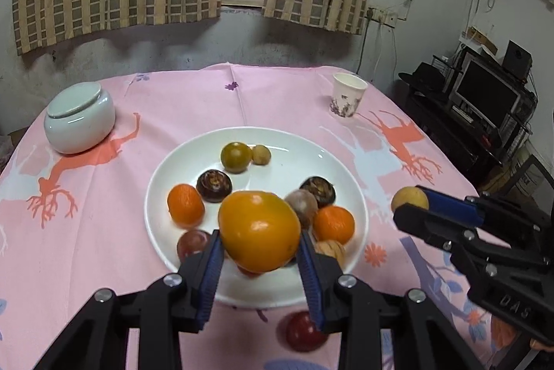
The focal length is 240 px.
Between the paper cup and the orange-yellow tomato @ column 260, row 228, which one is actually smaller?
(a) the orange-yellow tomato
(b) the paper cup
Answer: (a) the orange-yellow tomato
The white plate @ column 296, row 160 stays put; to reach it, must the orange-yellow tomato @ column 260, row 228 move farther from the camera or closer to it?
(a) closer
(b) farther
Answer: (b) farther
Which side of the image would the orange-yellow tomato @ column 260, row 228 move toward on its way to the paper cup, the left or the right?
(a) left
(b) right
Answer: (b) right
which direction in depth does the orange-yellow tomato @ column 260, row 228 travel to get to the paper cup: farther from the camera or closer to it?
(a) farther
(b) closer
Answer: (a) farther
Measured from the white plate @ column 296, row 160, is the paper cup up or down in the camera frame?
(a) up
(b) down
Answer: (a) up
